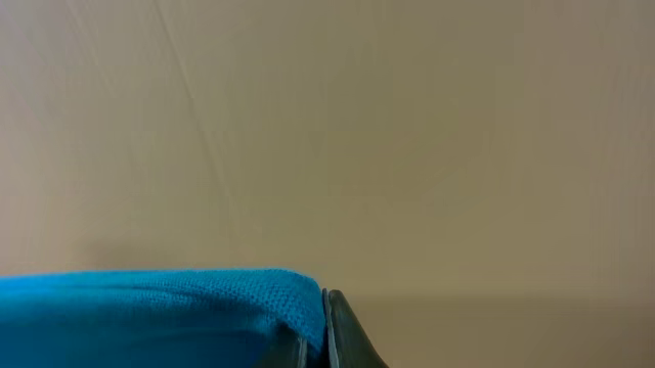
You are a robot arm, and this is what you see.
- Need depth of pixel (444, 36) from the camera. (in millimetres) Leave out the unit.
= 235
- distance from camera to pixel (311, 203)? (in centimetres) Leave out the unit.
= 33.6
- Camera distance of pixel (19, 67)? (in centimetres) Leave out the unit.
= 33.8
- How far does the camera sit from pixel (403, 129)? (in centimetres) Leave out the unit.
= 27.5
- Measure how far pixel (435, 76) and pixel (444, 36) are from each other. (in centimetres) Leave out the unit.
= 2.8
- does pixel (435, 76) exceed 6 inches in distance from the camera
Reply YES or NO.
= YES.
